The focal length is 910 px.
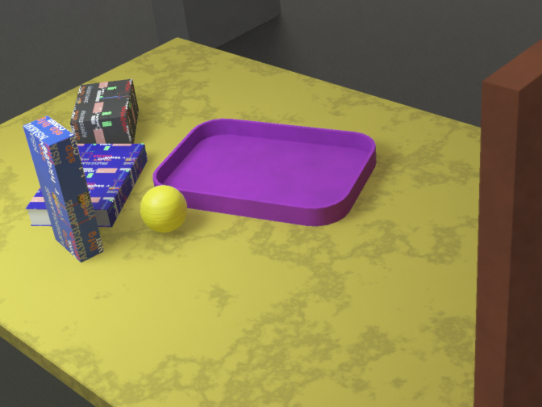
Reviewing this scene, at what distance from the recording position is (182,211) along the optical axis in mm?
1271

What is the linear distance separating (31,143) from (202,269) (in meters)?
0.28

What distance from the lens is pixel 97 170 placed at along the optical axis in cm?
140.2

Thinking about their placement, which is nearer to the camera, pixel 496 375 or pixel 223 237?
pixel 496 375

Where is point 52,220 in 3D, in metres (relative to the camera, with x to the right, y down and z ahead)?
(-0.310, 0.025, 1.285)

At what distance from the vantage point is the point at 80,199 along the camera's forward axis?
1.21 metres

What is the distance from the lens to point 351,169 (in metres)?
1.38

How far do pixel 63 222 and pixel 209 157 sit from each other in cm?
30.1

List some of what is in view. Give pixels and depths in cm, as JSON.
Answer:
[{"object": "box", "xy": [64, 187], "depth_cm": 119.1}, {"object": "tray", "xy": [270, 170], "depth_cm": 140.3}, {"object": "ball", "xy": [163, 208], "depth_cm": 125.5}]

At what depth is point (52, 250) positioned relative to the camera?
1289 mm

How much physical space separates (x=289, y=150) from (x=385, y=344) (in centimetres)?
47.1

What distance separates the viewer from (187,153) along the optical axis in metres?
1.47

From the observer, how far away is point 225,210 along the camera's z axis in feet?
4.32

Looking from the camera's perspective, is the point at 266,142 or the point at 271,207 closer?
the point at 271,207

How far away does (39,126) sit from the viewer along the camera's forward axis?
3.937 ft

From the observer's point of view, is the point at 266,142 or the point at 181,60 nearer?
the point at 266,142

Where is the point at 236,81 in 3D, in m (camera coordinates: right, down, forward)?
(-0.063, -0.225, 1.683)

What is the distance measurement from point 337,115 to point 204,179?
0.28 meters
